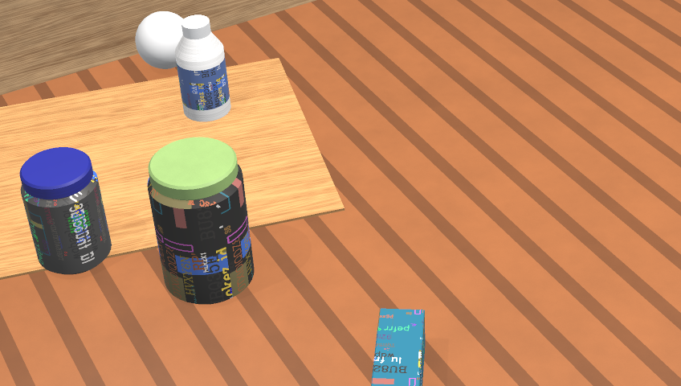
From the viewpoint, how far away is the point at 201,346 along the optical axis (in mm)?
1078

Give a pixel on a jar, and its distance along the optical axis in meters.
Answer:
(65, 211), 1.109 meters

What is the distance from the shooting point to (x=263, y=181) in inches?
49.70

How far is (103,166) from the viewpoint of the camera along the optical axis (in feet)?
4.259

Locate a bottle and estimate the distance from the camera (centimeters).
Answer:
(201,71), 131.6 centimeters

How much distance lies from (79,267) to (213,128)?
0.859ft

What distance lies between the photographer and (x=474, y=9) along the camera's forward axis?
1.531 meters

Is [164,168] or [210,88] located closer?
[164,168]

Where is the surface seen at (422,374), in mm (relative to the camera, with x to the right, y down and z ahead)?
(69, 151, 1029)

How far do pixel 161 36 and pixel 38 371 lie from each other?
1.564 feet

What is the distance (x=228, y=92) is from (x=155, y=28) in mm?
124

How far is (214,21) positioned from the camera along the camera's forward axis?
3.081m

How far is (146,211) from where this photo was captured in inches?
48.47

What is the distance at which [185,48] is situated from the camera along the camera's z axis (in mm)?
1311

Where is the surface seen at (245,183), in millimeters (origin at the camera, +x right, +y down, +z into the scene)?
(-97, -9, 1260)

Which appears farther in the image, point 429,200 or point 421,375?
point 429,200

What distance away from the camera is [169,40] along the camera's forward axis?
140.5 cm

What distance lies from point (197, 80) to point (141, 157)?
102 mm

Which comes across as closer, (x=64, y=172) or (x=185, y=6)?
(x=64, y=172)
